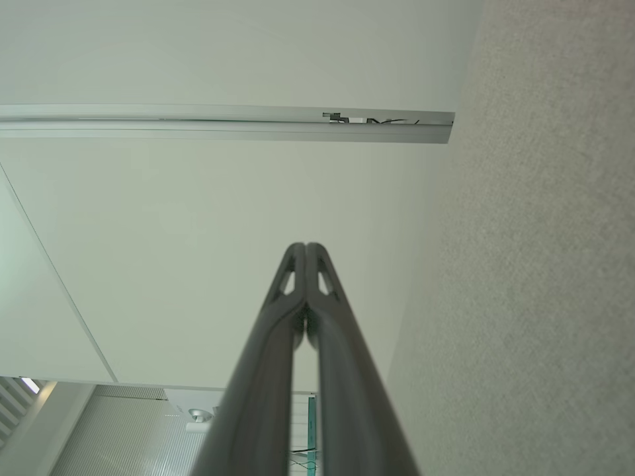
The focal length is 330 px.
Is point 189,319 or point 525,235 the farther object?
point 189,319

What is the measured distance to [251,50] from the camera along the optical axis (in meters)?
0.573

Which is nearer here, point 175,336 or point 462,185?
point 462,185

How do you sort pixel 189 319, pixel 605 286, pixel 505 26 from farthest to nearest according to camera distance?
pixel 189 319 → pixel 505 26 → pixel 605 286

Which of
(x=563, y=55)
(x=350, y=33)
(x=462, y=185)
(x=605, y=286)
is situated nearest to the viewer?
(x=605, y=286)

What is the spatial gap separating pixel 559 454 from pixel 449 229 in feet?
0.704

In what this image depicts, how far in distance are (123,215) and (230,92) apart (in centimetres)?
42.0

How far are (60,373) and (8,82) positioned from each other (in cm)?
106.0

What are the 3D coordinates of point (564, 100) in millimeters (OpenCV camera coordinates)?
(142, -80, 185)

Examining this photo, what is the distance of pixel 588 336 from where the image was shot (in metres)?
0.166

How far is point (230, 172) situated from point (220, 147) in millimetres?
58

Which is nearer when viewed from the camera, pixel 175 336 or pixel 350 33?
pixel 350 33

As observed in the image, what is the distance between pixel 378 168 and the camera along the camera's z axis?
705 millimetres

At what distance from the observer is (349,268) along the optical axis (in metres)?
0.883

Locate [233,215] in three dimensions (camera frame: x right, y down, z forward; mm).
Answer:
(-204, -56, 783)

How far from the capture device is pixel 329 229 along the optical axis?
80.4 cm

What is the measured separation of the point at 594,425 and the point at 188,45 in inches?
27.89

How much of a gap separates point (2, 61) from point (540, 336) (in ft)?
3.056

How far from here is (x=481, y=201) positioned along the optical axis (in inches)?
10.95

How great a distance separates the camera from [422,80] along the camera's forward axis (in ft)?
1.973

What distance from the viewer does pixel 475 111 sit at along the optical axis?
0.302 m

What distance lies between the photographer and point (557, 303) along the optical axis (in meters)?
0.186

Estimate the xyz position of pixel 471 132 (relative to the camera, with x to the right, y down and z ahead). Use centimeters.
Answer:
(14.7, -10.2, 31.1)
